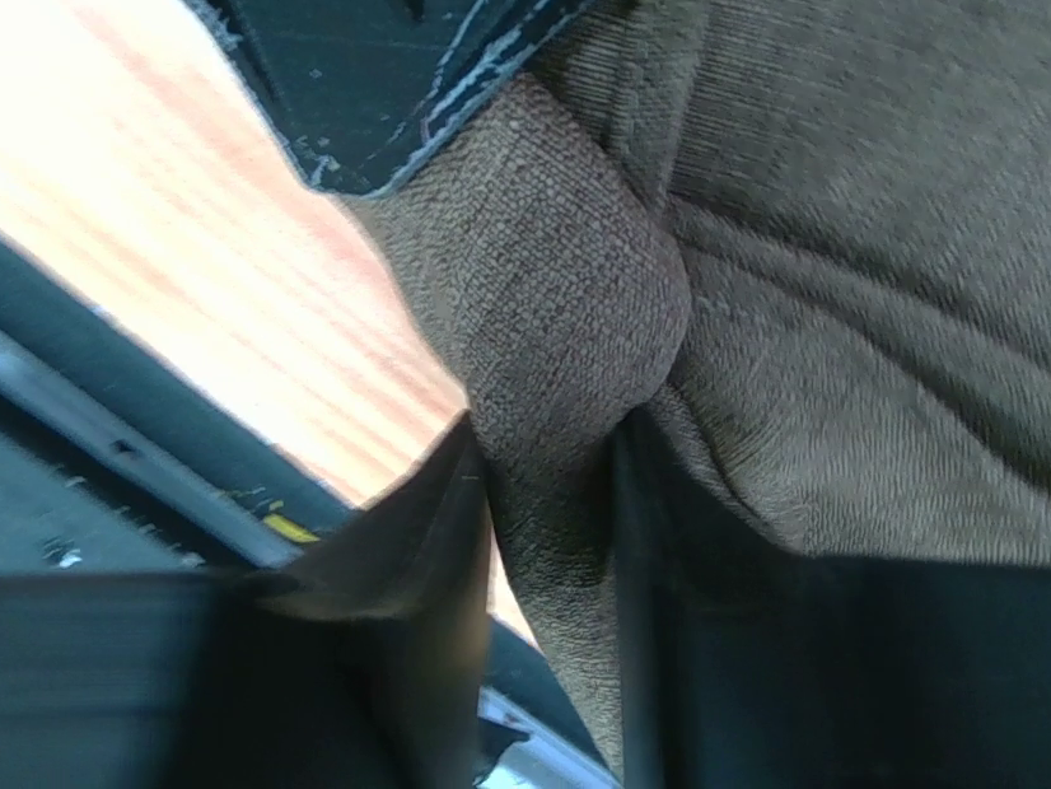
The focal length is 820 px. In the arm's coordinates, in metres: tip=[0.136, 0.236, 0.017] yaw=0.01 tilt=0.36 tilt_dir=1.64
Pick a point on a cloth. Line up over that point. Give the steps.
Cloth: pixel (559, 485)
Spot straight below the gripper: (544, 422)
Offset right in the picture ≈ 0.003 m
Offset up in the picture ≈ 0.007 m, ignoring height (the point only appears below the landing spot because of the viewpoint)
Picture right, in the arm's axes = (cos(yaw), sin(yaw)) = (cos(0.01), sin(0.01)) = (1.000, 0.010)
Picture up, in the arm's axes = (-sin(yaw), cos(yaw)) = (-0.010, 1.000)
Move = offset right × picture right + offset up × picture up = 0.003 × (1.000, 0.010) + 0.007 × (-0.010, 1.000) = (0.003, 0.007) m
Target = tip + move = (0.136, 0.236) + (0.003, 0.007) = (0.139, 0.243) m
Distance to move = √(0.003² + 0.007²) = 0.008 m
Lined up before moving (within 0.02 m)? 0.008 < 0.02, so yes
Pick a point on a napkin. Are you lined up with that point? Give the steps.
Napkin: pixel (1044, 160)
Spot straight below the gripper: (544, 422)
Offset right in the picture ≈ 0.079 m
Offset up in the picture ≈ 0.047 m
Picture right, in the arm's axes = (cos(yaw), sin(yaw)) = (cos(0.01), sin(0.01)) = (1.000, 0.010)
Picture up, in the arm's axes = (-sin(yaw), cos(yaw)) = (-0.010, 1.000)
Move = offset right × picture right + offset up × picture up = 0.079 × (1.000, 0.010) + 0.047 × (-0.010, 1.000) = (0.079, 0.048) m
Target = tip + move = (0.136, 0.236) + (0.079, 0.048) = (0.215, 0.284) m
Distance to move = √(0.079² + 0.048²) = 0.092 m
Lined up (within 0.02 m)? 0.092 ≥ 0.02, so no
